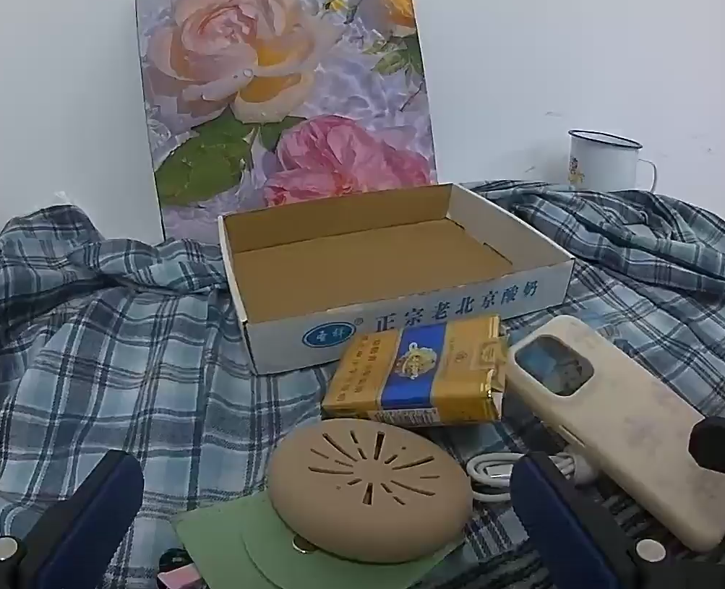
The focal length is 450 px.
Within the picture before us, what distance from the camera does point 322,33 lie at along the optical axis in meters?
0.410

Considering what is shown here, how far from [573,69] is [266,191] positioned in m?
0.498

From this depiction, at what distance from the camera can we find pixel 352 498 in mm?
145

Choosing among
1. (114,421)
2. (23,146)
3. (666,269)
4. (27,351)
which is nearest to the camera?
(114,421)

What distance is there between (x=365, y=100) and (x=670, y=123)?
2.117 feet

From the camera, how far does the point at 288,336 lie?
24.9cm

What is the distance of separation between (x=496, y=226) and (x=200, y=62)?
1.095ft

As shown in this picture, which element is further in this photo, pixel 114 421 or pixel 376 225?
pixel 376 225

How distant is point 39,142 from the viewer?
38.6 cm

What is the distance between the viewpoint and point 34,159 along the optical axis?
0.391m

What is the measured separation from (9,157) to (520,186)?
1.996 feet

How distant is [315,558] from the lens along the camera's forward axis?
0.132 meters

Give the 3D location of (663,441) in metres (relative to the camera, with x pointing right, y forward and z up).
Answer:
(0.145, 0.167, -0.065)

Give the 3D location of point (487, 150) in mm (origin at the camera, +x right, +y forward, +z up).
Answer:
(175, 580, 200)

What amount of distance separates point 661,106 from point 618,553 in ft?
2.864

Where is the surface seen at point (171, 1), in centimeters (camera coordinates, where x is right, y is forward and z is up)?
(-19.1, 36.2, 31.3)

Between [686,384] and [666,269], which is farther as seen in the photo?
[666,269]

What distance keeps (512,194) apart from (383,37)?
0.713ft

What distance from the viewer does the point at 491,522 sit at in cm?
17.0

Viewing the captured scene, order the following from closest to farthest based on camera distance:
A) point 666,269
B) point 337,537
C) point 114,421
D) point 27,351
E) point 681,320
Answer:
point 337,537, point 114,421, point 27,351, point 681,320, point 666,269

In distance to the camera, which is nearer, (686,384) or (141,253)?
(686,384)

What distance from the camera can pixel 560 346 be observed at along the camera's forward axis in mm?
220

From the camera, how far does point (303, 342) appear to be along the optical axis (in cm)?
25.4
